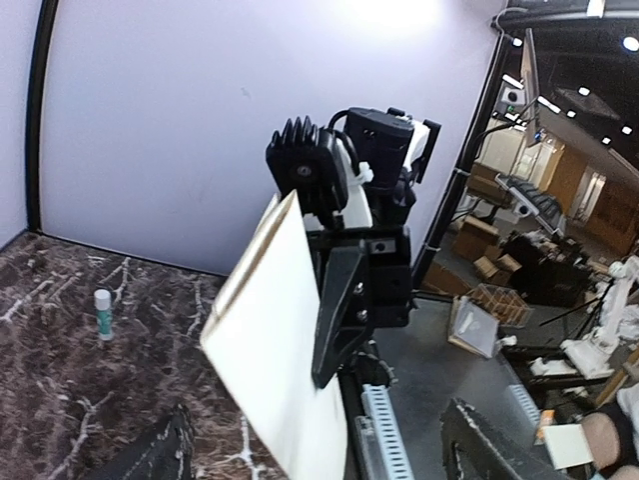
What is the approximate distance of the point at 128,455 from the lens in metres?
0.067

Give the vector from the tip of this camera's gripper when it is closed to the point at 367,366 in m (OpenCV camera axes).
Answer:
(0.102, 0.176, 0.507)

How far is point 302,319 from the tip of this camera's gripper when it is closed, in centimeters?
6.4

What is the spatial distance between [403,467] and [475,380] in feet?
2.322

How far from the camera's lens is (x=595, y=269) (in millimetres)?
2987

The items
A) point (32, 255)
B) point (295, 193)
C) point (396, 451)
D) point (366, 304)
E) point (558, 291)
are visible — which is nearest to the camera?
point (396, 451)

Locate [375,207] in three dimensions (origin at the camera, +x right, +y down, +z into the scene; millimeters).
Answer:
(55, -29, 286)

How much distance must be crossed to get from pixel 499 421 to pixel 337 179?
0.626 m

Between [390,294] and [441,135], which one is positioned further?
[441,135]

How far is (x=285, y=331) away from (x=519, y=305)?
3050 mm

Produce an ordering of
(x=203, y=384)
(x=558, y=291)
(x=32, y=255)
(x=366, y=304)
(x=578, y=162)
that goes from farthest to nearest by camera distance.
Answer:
(x=578, y=162), (x=558, y=291), (x=32, y=255), (x=203, y=384), (x=366, y=304)

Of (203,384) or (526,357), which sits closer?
(203,384)

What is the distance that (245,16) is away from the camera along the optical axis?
570 mm

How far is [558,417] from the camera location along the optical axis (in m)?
0.541

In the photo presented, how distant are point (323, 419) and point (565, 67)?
527.8 cm

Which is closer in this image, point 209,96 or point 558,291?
point 209,96

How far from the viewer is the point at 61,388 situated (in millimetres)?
364

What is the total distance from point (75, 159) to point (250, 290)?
799 mm

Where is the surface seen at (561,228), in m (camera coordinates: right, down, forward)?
(0.554, -0.029, 0.618)

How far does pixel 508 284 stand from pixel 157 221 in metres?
3.494

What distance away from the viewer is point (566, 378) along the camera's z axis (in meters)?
0.663

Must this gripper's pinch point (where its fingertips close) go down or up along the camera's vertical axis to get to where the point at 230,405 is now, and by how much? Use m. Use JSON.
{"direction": "down", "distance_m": 0.185}

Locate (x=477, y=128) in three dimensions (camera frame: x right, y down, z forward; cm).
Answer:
(38.2, -25.8, 69.4)

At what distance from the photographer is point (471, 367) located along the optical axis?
0.674 metres

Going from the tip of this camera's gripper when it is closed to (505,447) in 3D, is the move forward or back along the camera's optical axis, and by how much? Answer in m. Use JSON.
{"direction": "back", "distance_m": 0.028}

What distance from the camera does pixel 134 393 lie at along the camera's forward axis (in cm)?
41.1

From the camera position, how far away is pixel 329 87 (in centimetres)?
65.0
